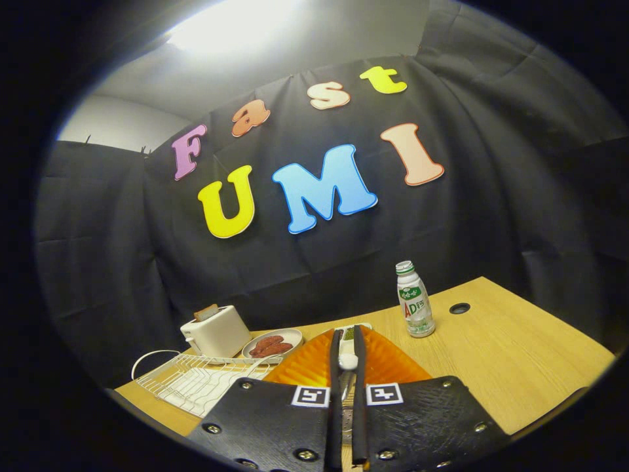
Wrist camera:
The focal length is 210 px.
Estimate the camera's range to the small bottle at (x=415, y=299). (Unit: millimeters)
355
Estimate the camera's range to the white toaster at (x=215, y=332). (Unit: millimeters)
531
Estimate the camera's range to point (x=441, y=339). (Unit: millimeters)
318
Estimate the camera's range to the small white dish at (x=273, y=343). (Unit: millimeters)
554
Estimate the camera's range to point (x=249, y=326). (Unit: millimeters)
837
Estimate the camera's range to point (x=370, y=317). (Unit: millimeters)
557
